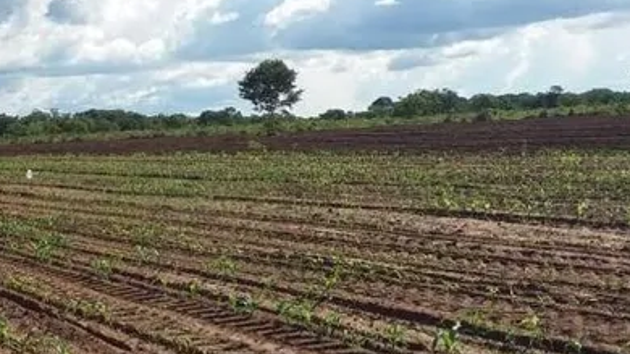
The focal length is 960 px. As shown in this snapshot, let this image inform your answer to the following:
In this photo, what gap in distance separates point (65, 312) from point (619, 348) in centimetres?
555

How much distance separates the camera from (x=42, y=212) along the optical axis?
20487mm

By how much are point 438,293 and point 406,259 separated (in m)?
2.09

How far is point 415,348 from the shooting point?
8361mm

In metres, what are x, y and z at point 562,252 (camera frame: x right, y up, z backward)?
(3.07, -0.96, -12.64)

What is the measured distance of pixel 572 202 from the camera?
17331mm

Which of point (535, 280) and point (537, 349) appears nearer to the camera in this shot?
point (537, 349)

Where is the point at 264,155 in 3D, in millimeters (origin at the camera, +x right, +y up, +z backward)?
(-1981, 802, -36918)

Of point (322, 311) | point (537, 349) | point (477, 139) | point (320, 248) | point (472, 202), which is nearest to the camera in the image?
point (537, 349)

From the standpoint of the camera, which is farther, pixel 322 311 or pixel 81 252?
pixel 81 252

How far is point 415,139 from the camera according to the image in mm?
38756

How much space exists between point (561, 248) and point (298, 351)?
5.73 meters

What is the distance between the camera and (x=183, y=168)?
31.2 meters

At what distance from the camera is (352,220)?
16527mm

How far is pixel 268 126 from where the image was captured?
199 ft

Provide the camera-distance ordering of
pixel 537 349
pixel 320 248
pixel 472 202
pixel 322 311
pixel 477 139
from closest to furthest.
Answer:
1. pixel 537 349
2. pixel 322 311
3. pixel 320 248
4. pixel 472 202
5. pixel 477 139

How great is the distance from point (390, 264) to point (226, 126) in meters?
61.8

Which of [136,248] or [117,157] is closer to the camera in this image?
[136,248]

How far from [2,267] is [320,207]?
6.91 meters

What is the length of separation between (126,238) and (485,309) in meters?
7.66

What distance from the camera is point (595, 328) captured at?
29.1ft

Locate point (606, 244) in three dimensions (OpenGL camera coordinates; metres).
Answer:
(3.74, -0.89, -13.17)

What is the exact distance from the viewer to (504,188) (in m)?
20.1
